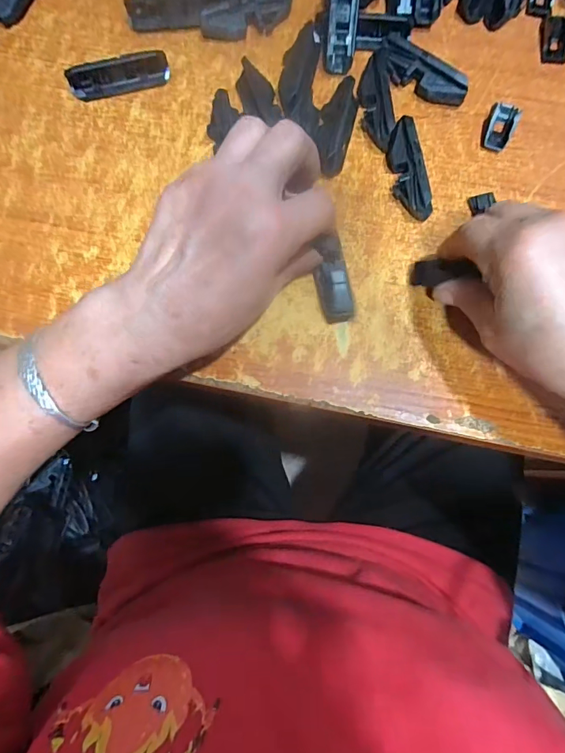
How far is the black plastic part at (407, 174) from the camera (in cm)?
29.9
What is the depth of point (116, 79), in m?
0.31
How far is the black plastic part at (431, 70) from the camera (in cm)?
31.5
